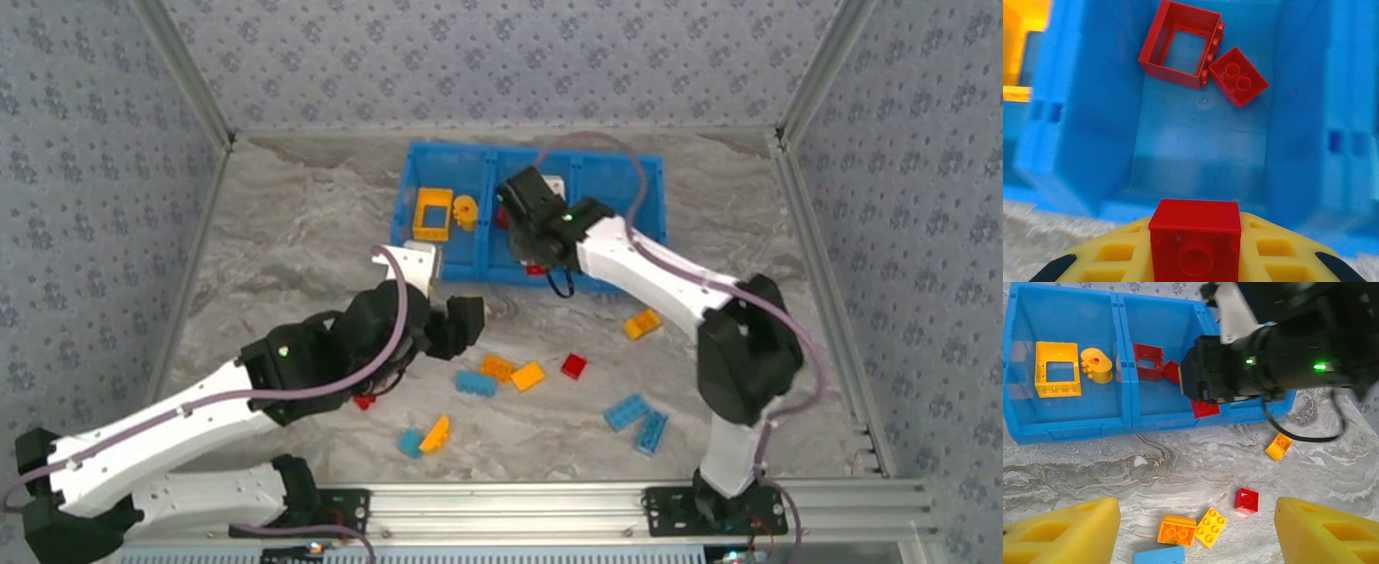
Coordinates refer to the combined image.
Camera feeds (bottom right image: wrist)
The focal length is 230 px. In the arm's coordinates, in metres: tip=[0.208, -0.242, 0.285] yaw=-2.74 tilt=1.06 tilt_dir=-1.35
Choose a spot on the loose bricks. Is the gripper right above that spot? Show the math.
Loose bricks: at (1178, 530)
Where the gripper would land: (1140, 554)
Gap right in the image ~ 0.047 m
Gap up in the image ~ 0.030 m
Image right, in the arm's axes = (cos(yaw), sin(yaw)) = (cos(-2.74), sin(-2.74)) = (-0.920, -0.391)
Image up, in the arm's axes = (-sin(yaw), cos(yaw)) = (0.391, -0.920)
Move = gap right * image right + gap up * image up = 0.047 * (-0.920, -0.391) + 0.030 * (0.391, -0.920) = (-0.032, -0.046) m
Target = tip + move = (0.208, -0.242) + (-0.032, -0.046) = (0.176, -0.288) m
Length of the move = sqrt((-0.032)**2 + (-0.046)**2) = 0.056 m
Lined up (within 0.02 m)? 0.056 >= 0.02, so no
